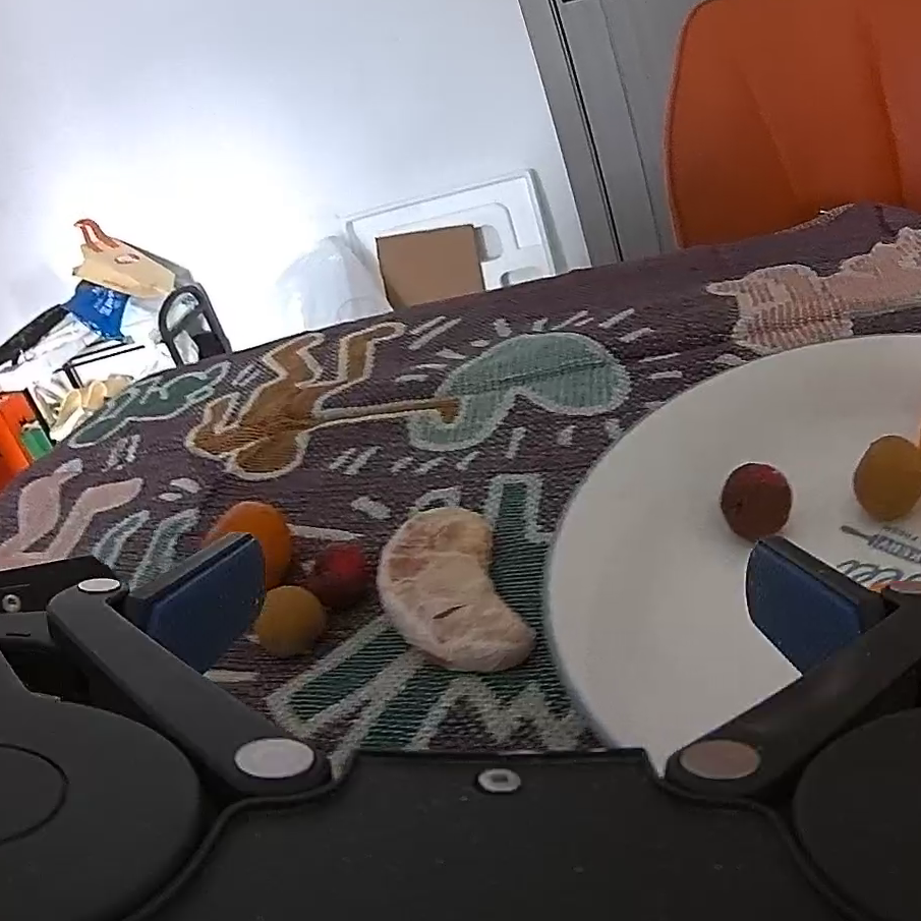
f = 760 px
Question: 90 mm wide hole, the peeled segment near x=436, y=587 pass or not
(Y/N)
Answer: Y

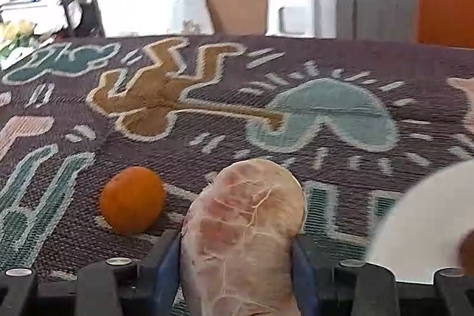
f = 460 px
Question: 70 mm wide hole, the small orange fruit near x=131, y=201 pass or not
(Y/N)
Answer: Y

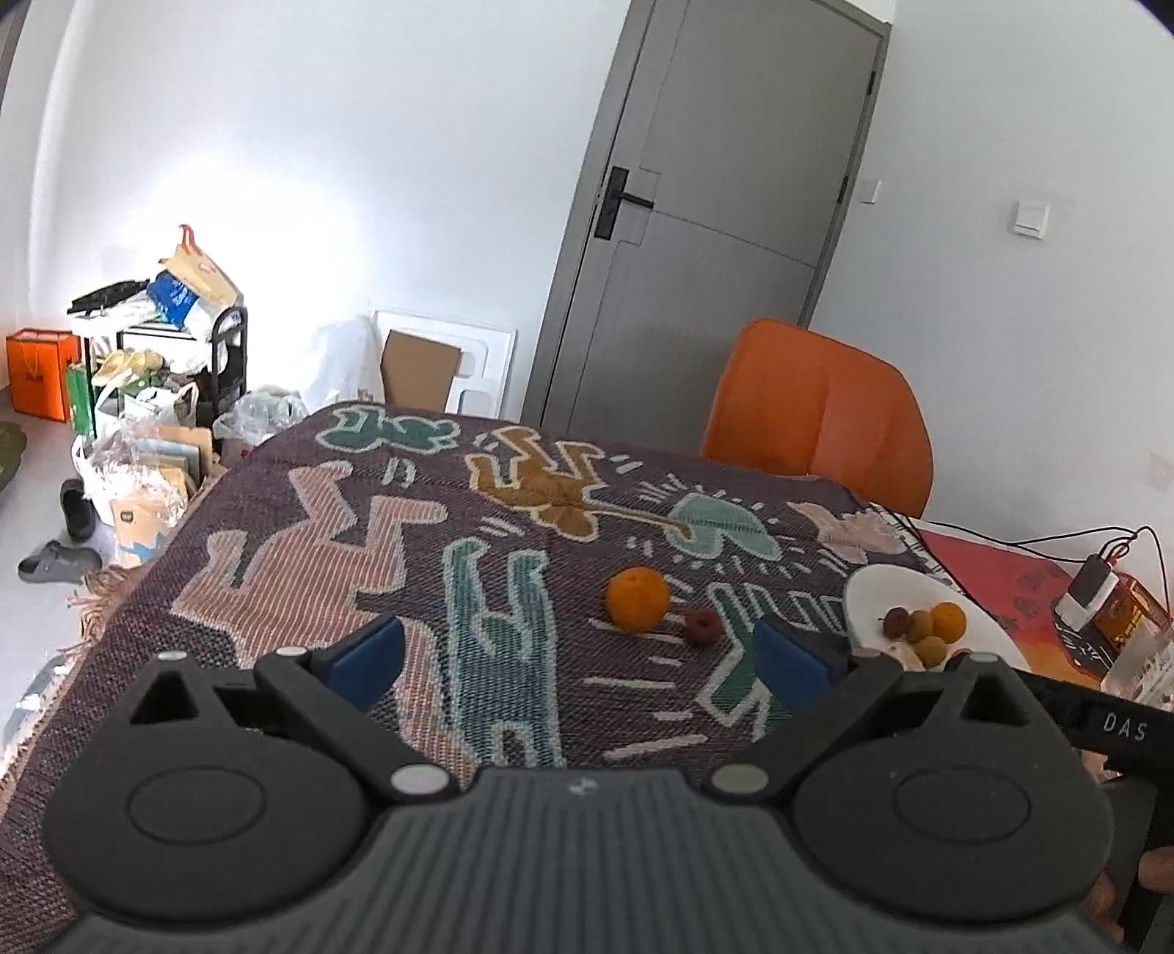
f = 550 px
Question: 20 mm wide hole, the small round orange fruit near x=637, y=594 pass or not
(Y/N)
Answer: N

